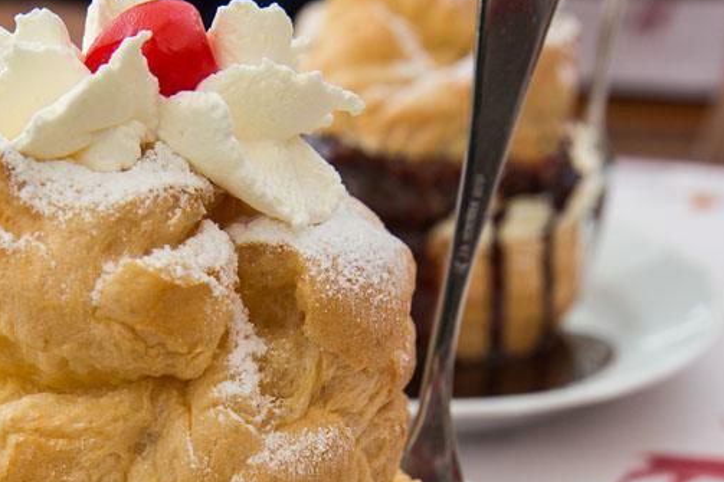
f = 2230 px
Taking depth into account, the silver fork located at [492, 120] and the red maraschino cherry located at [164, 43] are 9.3 cm apart.
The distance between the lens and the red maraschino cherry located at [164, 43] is 43.5 cm.
